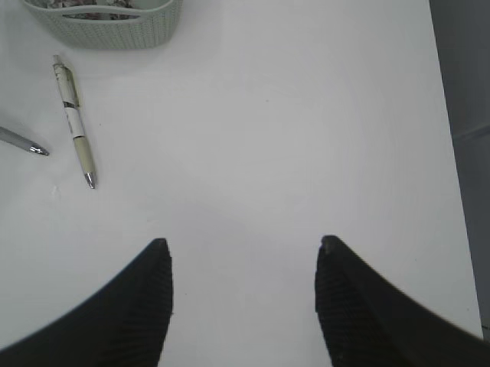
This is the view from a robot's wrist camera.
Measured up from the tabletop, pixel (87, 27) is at 6.5 cm.
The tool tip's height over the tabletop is 28.4 cm.
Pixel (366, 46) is 0.0 cm above the tabletop.
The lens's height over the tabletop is 40.7 cm.
